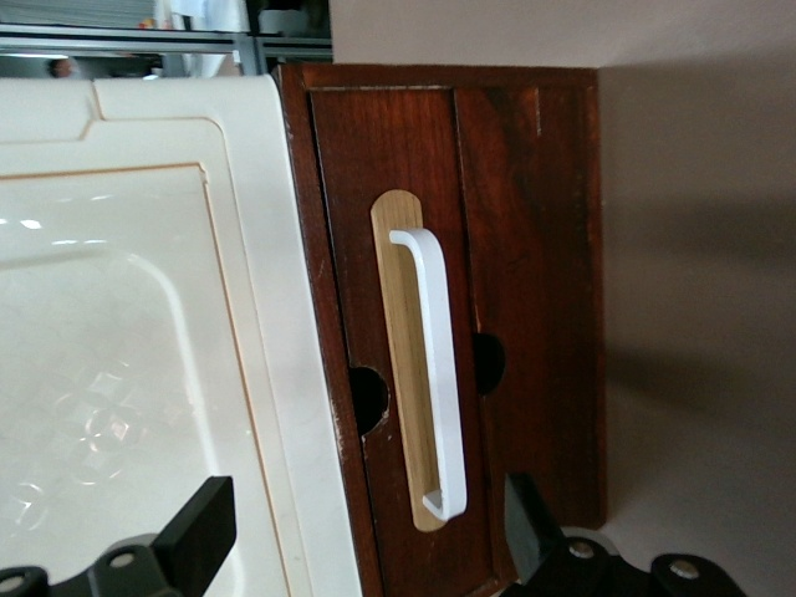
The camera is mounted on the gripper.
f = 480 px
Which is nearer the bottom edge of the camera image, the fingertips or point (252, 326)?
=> The fingertips are closer to the bottom edge than point (252, 326).
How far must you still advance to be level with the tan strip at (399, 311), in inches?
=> 4.2 inches ahead.
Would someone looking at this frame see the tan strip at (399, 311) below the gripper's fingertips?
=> No.
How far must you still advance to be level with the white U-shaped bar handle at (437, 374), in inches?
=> 3.5 inches ahead.
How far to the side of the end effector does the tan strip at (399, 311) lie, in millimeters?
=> About 12 millimeters to the right, I think.
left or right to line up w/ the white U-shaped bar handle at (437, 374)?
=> The answer is right.
